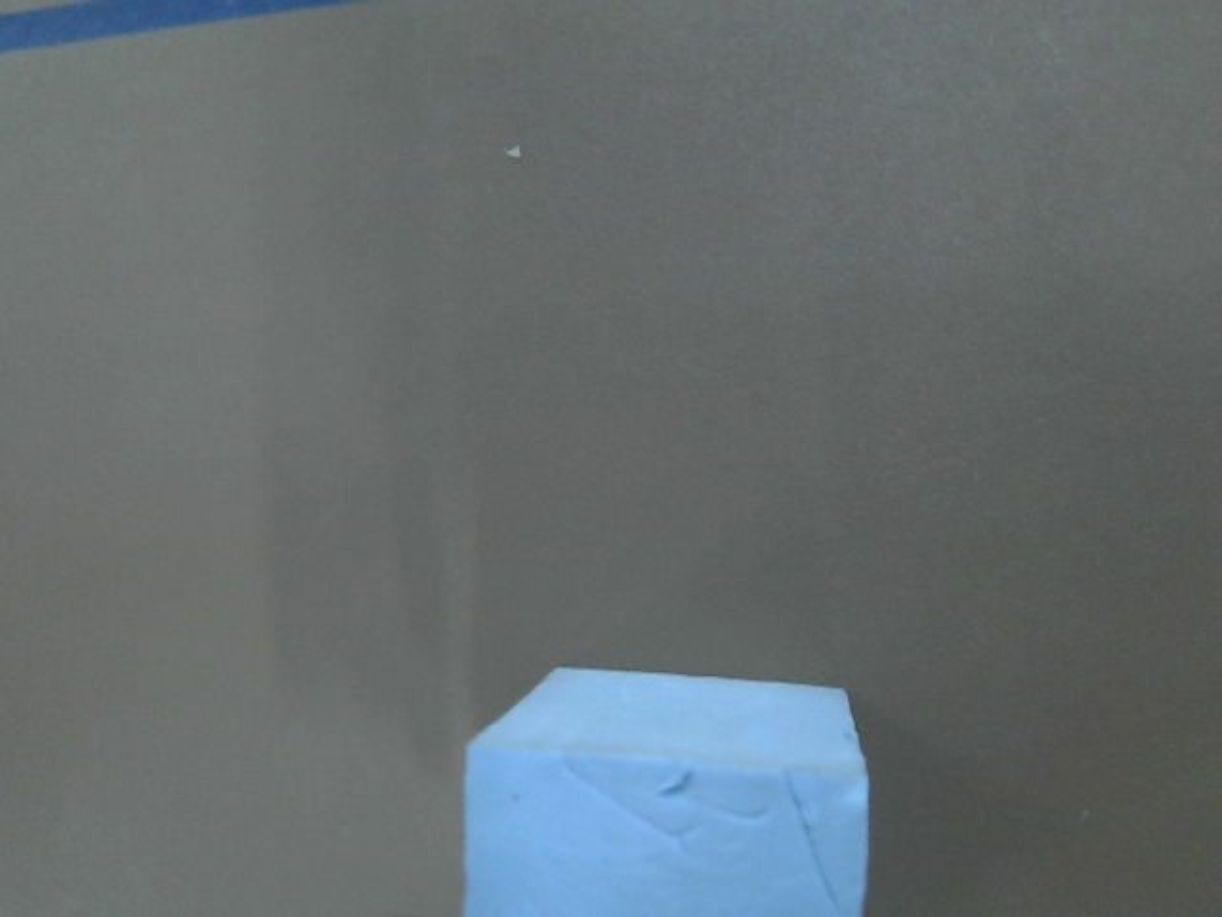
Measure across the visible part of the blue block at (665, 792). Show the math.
Actual span ≈ 5.8 cm
Endpoints: (466, 792), (867, 792)
Span in the image = 867 − 466 = 401 px
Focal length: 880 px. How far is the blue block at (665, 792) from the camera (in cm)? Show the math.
Depth = focal length × actual span ÷ span in the image = 880 × 5.8 ÷ 401 = 12.7 cm
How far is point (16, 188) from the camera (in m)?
0.22
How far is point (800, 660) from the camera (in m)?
0.18
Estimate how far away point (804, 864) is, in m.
0.12
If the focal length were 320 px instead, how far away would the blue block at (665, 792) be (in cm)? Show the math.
Depth = focal length × actual span ÷ span in the image = 320 × 5.8 ÷ 401 = 4.6 cm
